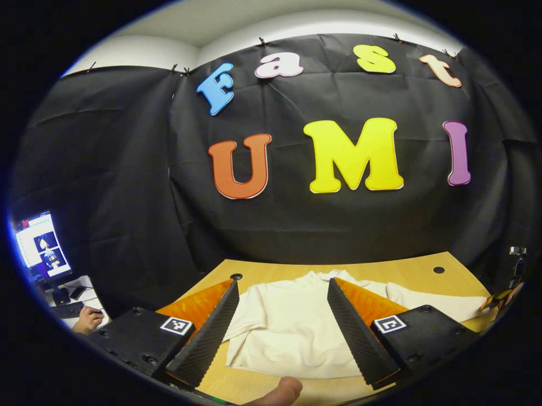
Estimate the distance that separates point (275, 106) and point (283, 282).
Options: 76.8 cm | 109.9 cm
76.8 cm
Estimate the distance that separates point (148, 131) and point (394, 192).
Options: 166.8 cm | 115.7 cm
115.7 cm
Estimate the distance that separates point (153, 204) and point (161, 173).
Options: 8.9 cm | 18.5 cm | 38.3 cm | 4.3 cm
18.5 cm
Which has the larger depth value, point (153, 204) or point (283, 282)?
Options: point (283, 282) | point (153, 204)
point (153, 204)
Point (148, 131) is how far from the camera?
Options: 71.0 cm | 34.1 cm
71.0 cm
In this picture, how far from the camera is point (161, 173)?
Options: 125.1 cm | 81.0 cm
81.0 cm
